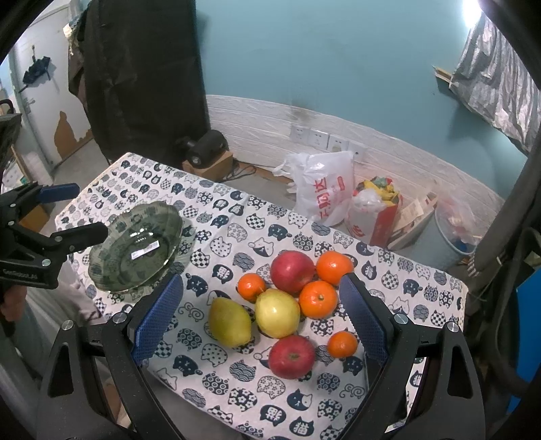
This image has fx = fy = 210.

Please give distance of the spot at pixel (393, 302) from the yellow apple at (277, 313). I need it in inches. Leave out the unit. 9.3
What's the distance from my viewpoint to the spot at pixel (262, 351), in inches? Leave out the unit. 11.4
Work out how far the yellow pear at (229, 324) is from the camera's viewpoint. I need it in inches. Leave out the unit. 10.7
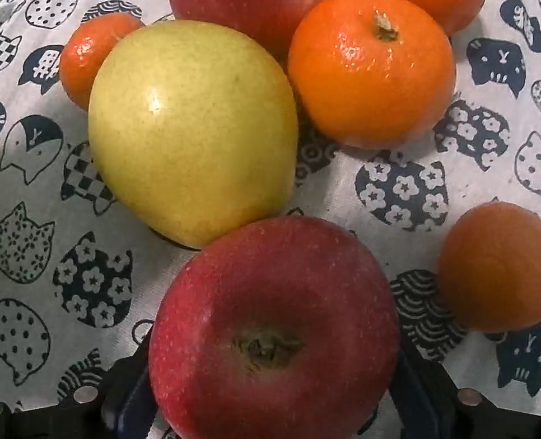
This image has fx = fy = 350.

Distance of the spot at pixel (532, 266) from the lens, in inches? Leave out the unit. 3.3
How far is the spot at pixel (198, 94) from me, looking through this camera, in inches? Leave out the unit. 3.3
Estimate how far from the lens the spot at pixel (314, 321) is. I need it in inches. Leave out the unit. 2.7
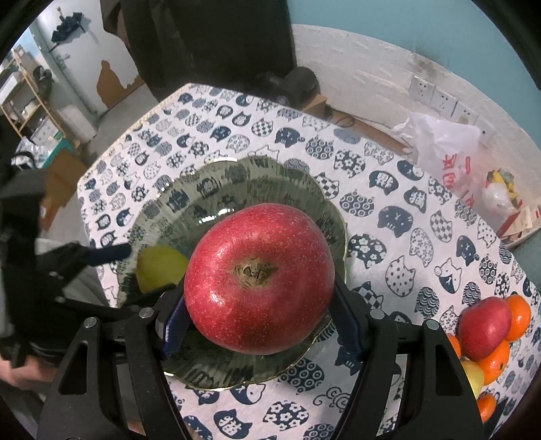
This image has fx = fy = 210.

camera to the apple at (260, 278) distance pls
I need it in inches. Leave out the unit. 2.8
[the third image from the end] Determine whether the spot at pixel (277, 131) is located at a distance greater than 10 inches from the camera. yes
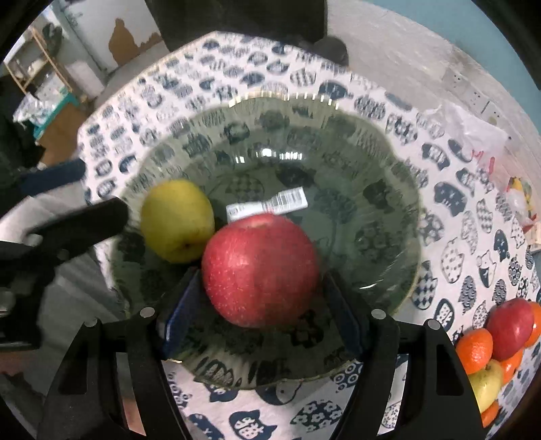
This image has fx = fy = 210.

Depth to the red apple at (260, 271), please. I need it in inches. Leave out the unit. 3.8
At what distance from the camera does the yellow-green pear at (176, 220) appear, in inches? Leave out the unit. 5.5
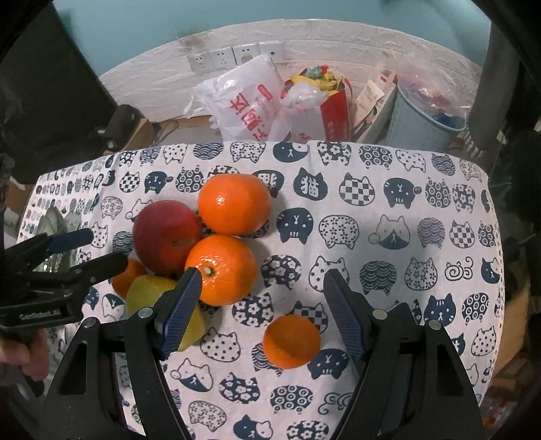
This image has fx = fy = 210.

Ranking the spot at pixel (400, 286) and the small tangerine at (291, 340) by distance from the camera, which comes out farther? spot at pixel (400, 286)
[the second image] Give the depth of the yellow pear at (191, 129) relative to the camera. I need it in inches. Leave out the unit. 3.4
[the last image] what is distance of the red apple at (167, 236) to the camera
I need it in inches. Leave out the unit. 6.7
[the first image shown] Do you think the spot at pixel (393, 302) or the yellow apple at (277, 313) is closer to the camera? yellow apple at (277, 313)
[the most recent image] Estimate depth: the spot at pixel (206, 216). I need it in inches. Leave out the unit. 7.1
